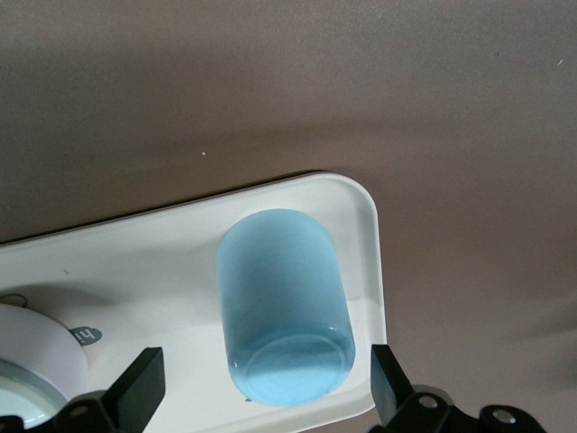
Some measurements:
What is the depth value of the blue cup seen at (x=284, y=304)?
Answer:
Roughly 14.6 centimeters.
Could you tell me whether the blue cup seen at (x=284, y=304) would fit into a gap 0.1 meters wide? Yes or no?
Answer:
Yes.
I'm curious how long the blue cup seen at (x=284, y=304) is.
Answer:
Around 10.2 centimeters long.
